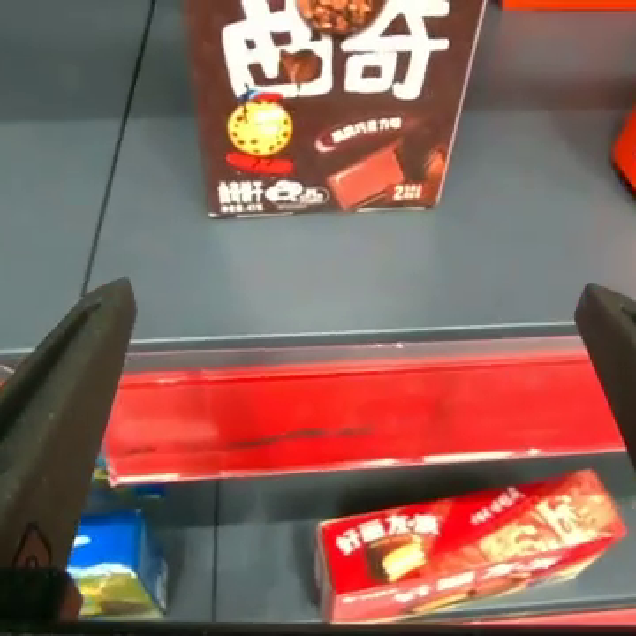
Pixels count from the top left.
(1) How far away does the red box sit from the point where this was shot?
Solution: about 0.432 meters
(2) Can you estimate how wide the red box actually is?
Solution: about 0.086 meters
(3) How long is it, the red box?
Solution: about 0.238 meters
